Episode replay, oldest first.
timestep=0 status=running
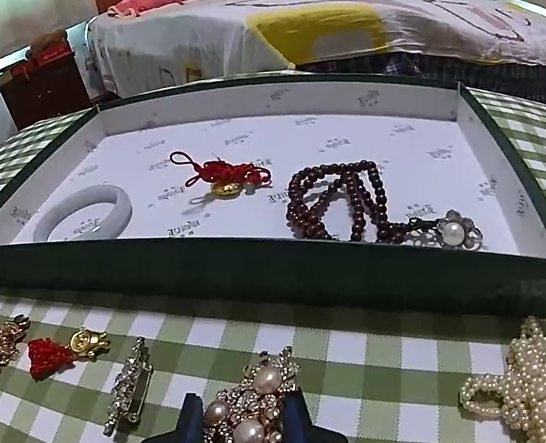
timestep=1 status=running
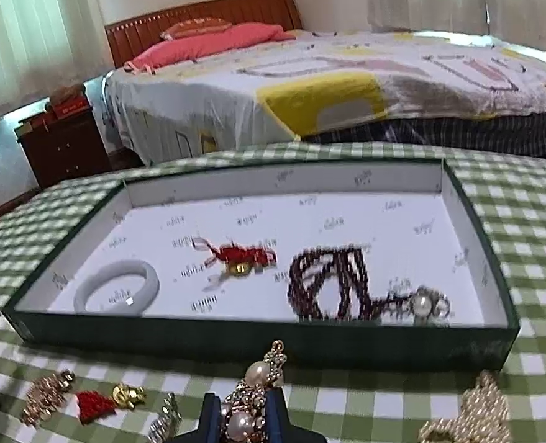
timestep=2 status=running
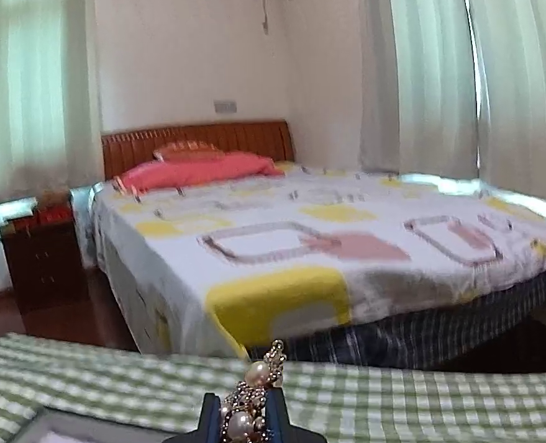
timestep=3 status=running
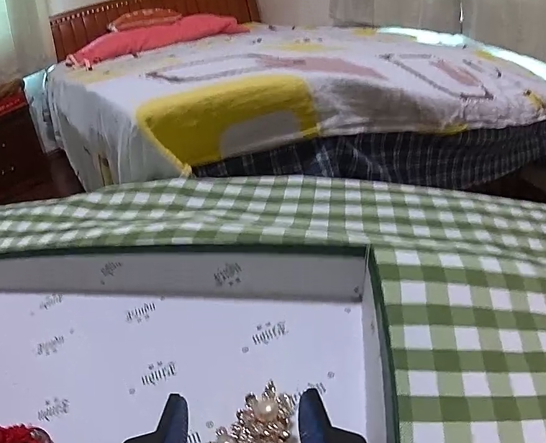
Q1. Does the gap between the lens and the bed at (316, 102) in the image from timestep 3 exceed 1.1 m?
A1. nope

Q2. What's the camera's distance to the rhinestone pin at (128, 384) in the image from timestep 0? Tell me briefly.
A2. I'd say 0.123 m.

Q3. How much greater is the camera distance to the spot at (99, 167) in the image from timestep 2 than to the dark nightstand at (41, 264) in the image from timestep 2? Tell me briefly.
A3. Estimated 0.337 m.

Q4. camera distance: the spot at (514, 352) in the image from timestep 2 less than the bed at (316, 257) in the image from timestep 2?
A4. nope

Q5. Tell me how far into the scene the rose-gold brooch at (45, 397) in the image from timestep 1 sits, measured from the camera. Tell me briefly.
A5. I'd say 0.187 m.

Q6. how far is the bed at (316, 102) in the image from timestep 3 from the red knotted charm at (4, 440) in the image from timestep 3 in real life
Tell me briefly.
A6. Somewhere around 0.470 m.

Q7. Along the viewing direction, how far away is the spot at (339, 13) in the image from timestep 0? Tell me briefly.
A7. 0.508 m from the camera.

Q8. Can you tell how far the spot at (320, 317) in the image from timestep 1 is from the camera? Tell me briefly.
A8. The camera is 0.217 m from the spot at (320, 317) in the image from timestep 1.

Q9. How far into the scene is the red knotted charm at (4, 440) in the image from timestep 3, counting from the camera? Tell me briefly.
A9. The depth is 0.121 m.

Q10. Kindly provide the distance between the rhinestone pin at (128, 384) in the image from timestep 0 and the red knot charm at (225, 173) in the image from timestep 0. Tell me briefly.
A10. Roughly 0.138 m.

